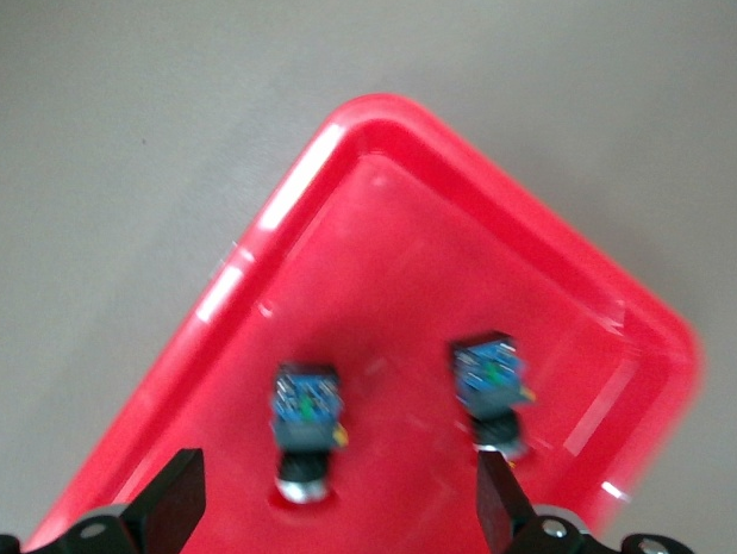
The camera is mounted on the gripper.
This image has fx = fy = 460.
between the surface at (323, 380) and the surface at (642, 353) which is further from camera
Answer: the surface at (642, 353)
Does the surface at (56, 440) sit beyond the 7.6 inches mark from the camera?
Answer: yes
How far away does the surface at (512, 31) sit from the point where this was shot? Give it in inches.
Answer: 10.6 inches
